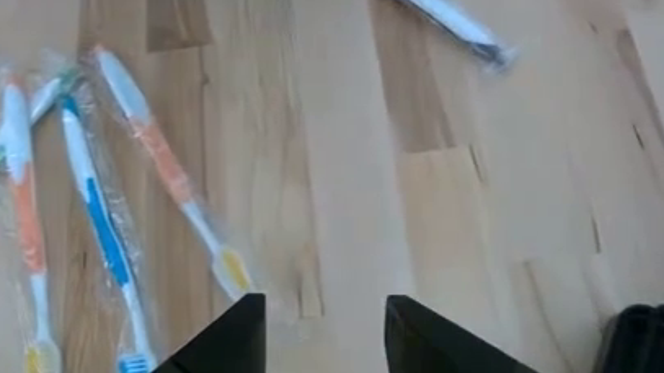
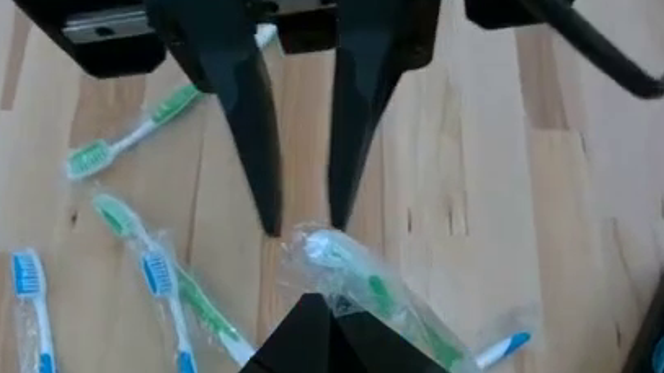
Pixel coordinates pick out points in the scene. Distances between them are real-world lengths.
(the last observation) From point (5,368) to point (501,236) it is 31 centimeters.
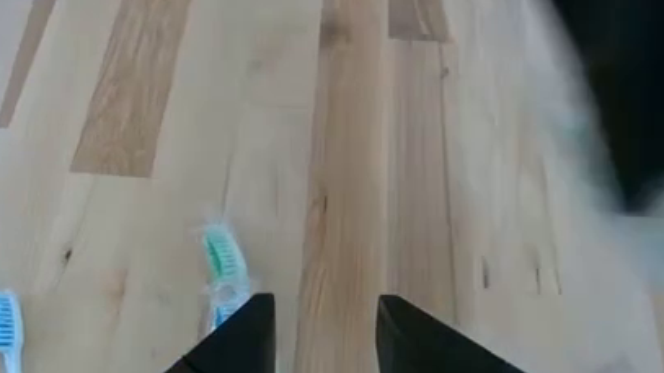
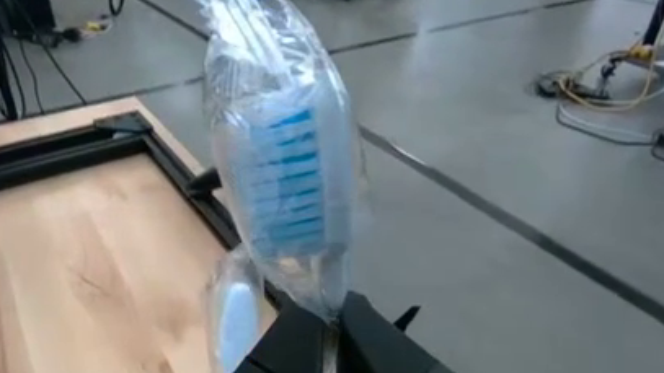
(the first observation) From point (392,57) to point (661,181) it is 14 centimeters.
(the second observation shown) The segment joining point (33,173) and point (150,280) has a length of 11 centimeters.
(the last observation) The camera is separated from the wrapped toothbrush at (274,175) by 10 centimeters.
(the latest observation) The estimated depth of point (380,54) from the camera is 365 centimeters.
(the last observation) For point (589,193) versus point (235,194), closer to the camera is point (235,194).
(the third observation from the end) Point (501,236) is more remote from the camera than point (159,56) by 14 centimeters.
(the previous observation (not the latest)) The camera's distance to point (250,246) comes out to 27 centimeters.
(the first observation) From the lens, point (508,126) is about 28 centimeters away.
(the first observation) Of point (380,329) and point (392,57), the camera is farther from point (392,57).
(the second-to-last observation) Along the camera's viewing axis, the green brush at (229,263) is 26 centimeters out.
